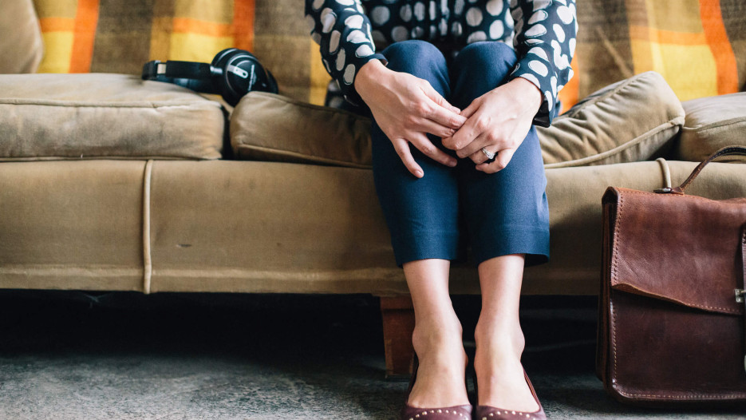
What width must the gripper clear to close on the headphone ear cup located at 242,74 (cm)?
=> 9.2
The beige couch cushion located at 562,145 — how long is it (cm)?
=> 66.2
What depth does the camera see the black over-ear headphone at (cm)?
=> 103.9
